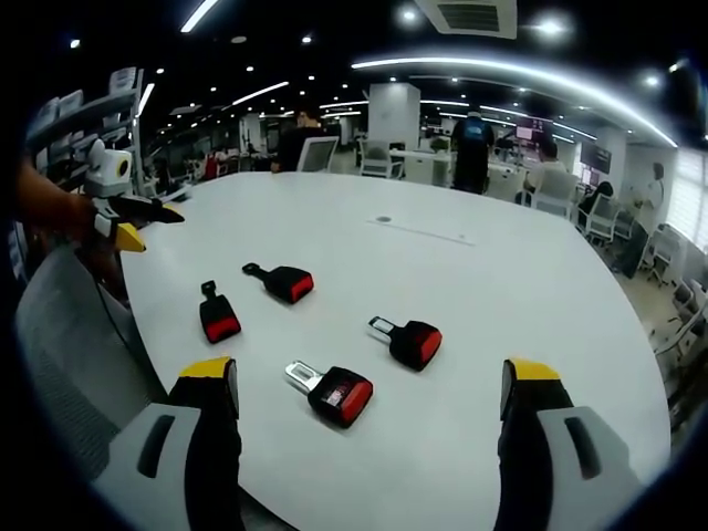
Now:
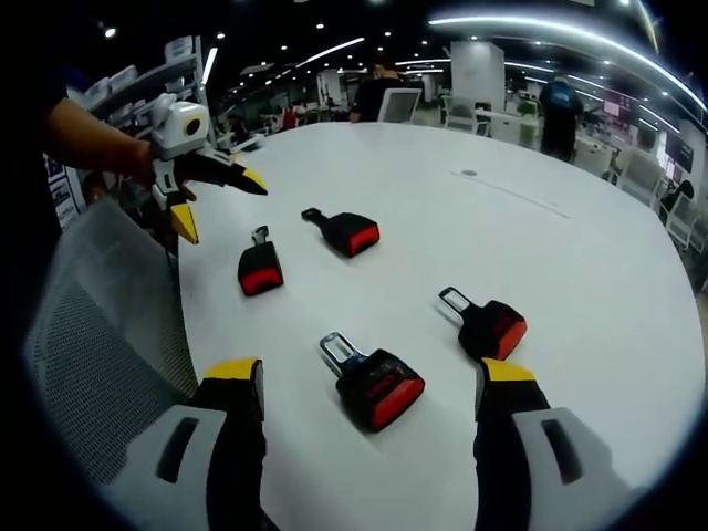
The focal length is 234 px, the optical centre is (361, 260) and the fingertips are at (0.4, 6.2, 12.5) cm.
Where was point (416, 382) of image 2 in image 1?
[367, 384]
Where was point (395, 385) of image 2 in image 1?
[352, 388]
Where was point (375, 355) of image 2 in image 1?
[331, 371]
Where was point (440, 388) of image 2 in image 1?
[384, 389]
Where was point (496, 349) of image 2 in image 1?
[419, 354]
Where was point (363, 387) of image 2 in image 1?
[329, 394]
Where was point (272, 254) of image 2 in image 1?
[227, 305]
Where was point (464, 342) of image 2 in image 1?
[394, 354]
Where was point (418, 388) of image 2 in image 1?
[369, 389]
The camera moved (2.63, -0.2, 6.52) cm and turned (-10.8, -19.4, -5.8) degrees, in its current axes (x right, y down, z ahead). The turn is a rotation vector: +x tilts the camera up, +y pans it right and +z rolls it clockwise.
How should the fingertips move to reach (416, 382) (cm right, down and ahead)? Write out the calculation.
Match in image 1: (367, 384)
Lens distortion: noticeable, but triangulation still works here
With the camera's turn undone = (367, 384) rotated by (10.8, 19.4, 5.8) degrees = (436, 341)
Parallax in y = 341 - 382 = -41 px
Pixels from centre = 341 - 260 = 81 px
Depth = (focal length * move down - pixels from centre * move ahead) / parallax = (234 * (-0.2) - 81 * 6.52) / (-41) = (-46.8 - 528.12) / (-41) = -574.92 / (-41) = 14.0 cm
Right of the camera ≈ 3.7 cm
Down from the camera ≈ 8.2 cm
Offset = (right, down, depth) - fingertips = (3.7, 8.2, 14.0) - (0.4, 6.2, 12.5) = (3.3, 2.0, 1.5) cm
Would the fingertips close on that exact spot? no
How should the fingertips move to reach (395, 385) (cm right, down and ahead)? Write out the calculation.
Match in image 1: (352, 388)
Lens distortion: noticeable, but triangulation still works here
With the camera's turn undone = (352, 388) rotated by (10.8, 19.4, 5.8) degrees = (420, 341)
Parallax in y = 341 - 385 = -44 px
Pixels from centre = 341 - 260 = 81 px
Depth = (focal length * move down - pixels from centre * move ahead) / parallax = (234 * (-0.2) - 81 * 6.52) / (-44) = (-46.8 - 528.12) / (-44) = -574.92 / (-44) = 13.1 cm
Right of the camera ≈ 2.1 cm
Down from the camera ≈ 7.8 cm
Offset = (right, down, depth) - fingertips = (2.1, 7.8, 13.1) - (0.4, 6.2, 12.5) = (1.7, 1.6, 0.6) cm
Would the fingertips close on that exact spot? maybe
